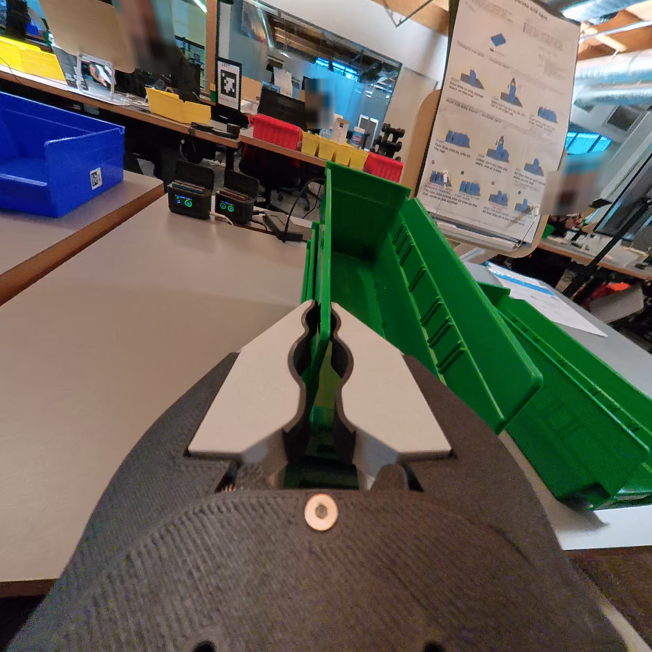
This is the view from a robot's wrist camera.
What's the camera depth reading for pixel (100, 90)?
154.0 cm

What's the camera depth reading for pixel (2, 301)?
29.5 cm

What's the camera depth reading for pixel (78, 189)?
44.8 cm

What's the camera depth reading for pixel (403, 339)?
23.9 cm

